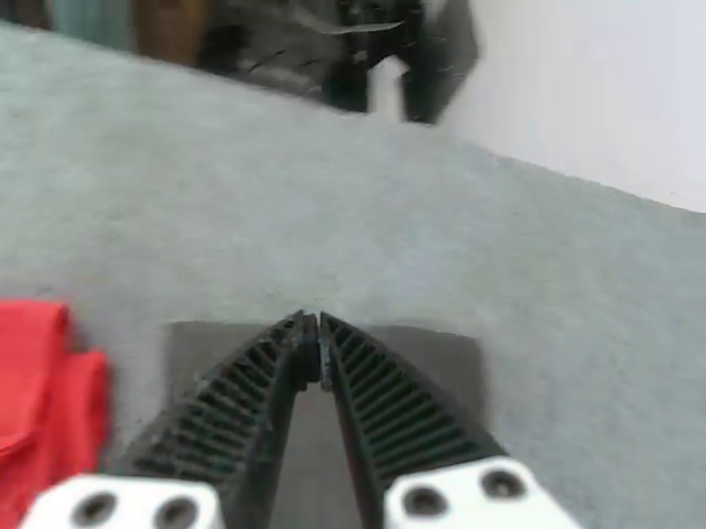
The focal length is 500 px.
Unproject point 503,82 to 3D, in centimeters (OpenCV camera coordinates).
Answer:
(28.7, -32.3, 92.4)

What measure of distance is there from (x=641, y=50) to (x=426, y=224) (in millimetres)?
484

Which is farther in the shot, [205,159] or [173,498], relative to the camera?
[205,159]

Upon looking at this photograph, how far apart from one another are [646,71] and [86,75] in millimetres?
634

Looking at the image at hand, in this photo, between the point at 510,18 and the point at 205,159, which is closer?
the point at 205,159

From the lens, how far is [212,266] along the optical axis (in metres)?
0.31

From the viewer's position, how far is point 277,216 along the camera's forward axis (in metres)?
0.33

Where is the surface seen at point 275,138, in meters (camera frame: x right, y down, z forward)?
(-0.051, -0.086, 0.357)

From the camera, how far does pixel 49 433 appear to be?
0.24 m

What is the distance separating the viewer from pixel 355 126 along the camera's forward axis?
1.262 ft

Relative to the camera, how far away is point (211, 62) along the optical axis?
1.26 meters

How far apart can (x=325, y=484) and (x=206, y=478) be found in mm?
207

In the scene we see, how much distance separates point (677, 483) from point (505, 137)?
670mm

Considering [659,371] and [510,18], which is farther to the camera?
[510,18]

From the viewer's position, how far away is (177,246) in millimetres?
304

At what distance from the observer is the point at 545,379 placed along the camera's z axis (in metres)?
0.34

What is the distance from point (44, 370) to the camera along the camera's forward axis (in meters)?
0.25

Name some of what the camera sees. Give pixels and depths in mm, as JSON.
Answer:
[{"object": "grey shirt", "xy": [440, 352], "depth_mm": 304}, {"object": "red shirt", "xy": [32, 375], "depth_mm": 246}]
